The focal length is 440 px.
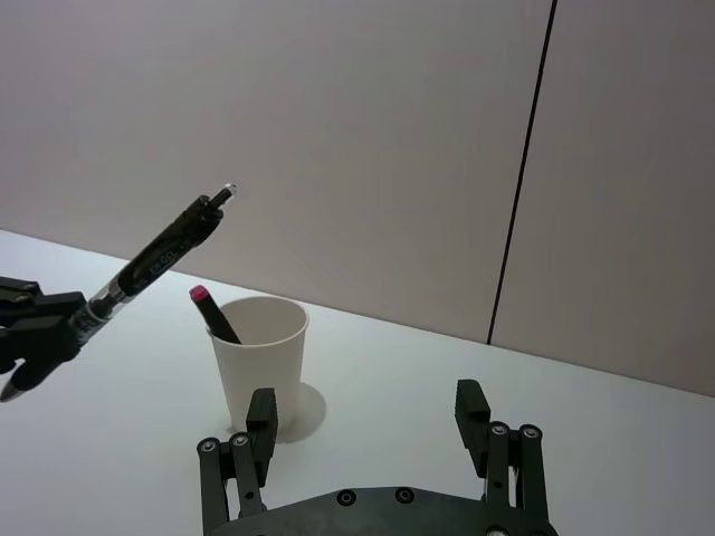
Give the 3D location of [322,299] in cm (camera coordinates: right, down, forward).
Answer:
(-4.8, 4.6, 64.2)

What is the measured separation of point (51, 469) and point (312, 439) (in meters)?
0.229

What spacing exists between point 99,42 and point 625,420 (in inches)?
31.08

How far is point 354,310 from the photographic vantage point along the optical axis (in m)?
0.628

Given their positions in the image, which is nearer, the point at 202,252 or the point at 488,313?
the point at 488,313

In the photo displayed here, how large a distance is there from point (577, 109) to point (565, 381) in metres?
0.301

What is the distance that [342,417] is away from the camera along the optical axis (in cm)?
45.1

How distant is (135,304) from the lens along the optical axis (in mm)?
624

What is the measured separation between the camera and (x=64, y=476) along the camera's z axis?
1.234 feet

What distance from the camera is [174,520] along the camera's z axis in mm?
344

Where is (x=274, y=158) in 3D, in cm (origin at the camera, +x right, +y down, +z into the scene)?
(-10.6, -14.5, 57.8)

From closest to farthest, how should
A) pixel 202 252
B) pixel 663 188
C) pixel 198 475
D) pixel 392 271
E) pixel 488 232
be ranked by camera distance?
pixel 198 475 < pixel 663 188 < pixel 488 232 < pixel 392 271 < pixel 202 252

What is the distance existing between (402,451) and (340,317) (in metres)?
0.240

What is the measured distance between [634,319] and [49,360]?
539mm

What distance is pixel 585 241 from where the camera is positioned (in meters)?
0.478

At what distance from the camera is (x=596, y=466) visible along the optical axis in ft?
1.332

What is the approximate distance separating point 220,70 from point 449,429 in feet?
1.647

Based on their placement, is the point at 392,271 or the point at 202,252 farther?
the point at 202,252

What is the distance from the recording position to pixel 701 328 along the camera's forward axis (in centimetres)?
46.7

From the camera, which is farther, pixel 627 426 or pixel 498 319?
pixel 498 319

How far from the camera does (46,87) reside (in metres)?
0.648

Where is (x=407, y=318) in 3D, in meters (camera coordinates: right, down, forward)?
(0.071, 0.069, 0.603)

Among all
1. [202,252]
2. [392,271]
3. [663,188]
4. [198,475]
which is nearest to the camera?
[198,475]
